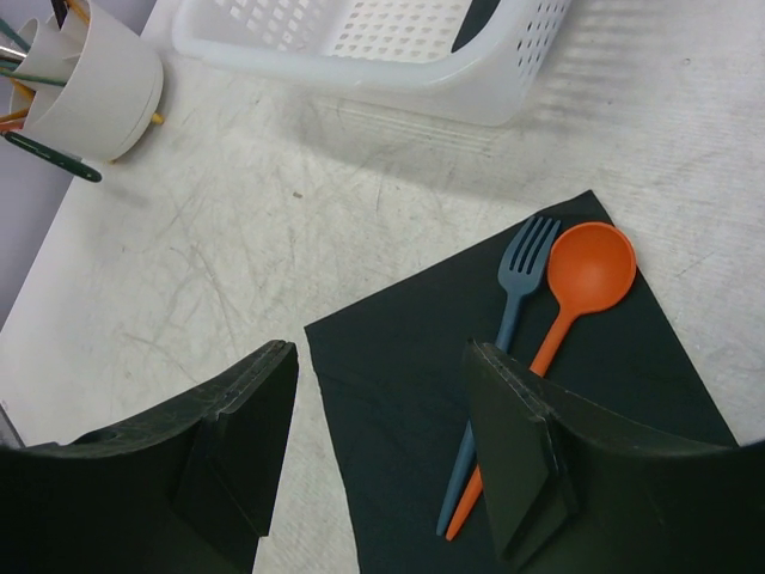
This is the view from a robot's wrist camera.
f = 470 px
<question>Is the blue fork seen at <526, 256> closest to the left or right edge of the photo?</question>
<answer>right</answer>
<question>To slide the blue fork seen at <526, 256> toward the centre of the photo, which side of it should you push on, right or left?</question>
<answer>right</answer>
